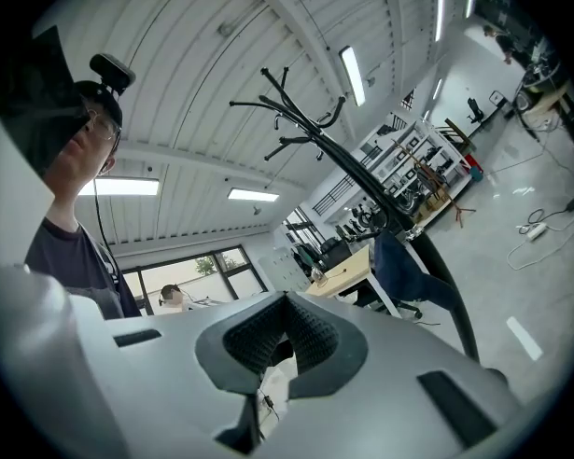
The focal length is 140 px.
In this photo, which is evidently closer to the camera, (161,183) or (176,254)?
(161,183)

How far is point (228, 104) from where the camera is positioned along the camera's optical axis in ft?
4.248

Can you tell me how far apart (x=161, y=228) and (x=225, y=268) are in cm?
186.5

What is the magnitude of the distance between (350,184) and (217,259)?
7.584 metres

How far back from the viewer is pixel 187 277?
274.5 cm

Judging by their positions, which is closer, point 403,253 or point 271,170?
point 403,253

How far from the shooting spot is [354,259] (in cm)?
165.4

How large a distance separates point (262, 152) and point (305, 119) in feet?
7.264

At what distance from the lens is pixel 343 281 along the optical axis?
122.9cm

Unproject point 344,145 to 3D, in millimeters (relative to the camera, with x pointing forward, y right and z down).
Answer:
(3479, 1636, -2385)

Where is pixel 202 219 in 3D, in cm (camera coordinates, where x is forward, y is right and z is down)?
(280.0, -183.5, -20.6)

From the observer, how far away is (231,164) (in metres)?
2.065

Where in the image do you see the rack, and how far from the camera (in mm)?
(356, 168), 347 mm

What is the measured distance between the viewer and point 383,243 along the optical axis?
33.5 centimetres

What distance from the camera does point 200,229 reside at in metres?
3.022

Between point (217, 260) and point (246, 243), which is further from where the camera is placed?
point (246, 243)

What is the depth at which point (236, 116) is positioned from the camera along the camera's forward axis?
58.86 inches

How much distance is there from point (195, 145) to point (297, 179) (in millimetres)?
2628
